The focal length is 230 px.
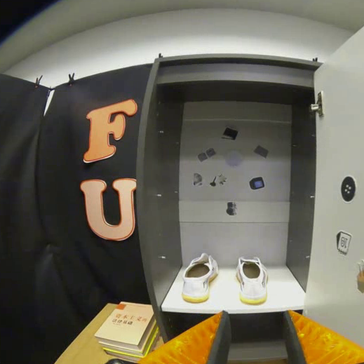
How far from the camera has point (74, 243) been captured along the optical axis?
94.5 cm

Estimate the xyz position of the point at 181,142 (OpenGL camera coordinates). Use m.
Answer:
(-0.007, 0.144, -0.736)

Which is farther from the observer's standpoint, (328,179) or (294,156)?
(294,156)

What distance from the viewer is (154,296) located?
42.8cm

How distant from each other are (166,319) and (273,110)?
768mm

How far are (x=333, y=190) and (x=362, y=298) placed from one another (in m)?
0.201

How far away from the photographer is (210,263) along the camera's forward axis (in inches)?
21.01

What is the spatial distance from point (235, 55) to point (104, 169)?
689 millimetres

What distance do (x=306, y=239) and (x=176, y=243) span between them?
0.370m

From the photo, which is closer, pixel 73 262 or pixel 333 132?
pixel 333 132

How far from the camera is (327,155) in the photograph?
34.0 cm

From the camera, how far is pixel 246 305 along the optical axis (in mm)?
416

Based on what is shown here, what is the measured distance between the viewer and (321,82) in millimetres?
359

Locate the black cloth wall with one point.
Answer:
(2, 223)

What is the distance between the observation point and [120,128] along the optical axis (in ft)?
2.992

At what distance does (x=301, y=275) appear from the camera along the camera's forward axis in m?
0.469

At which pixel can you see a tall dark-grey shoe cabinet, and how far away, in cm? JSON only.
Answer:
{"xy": [156, 188], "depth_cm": 50.7}

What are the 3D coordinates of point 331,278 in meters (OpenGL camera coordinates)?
(0.229, -0.173, -0.274)
